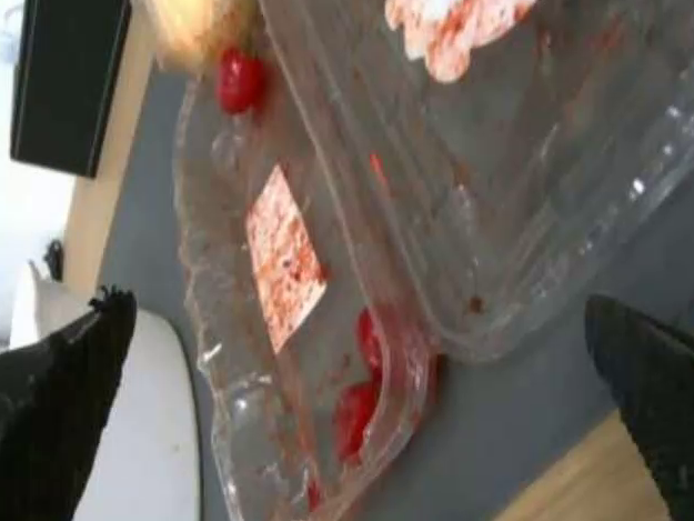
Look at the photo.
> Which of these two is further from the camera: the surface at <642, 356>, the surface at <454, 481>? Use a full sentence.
In terms of distance to the camera, between the surface at <642, 356> and the surface at <454, 481> the larger belongs to the surface at <454, 481>.
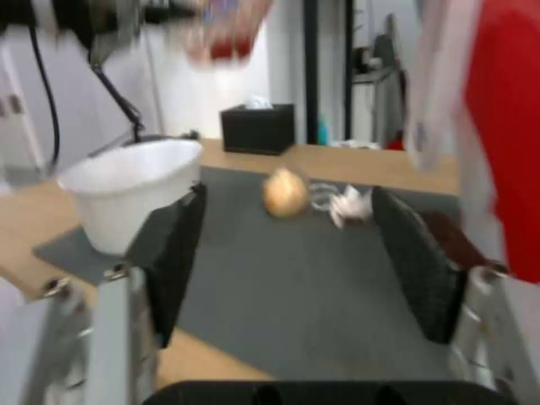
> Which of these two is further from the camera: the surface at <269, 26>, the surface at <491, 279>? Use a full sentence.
In terms of distance to the camera, between the surface at <269, 26> and the surface at <491, 279> the larger belongs to the surface at <269, 26>.
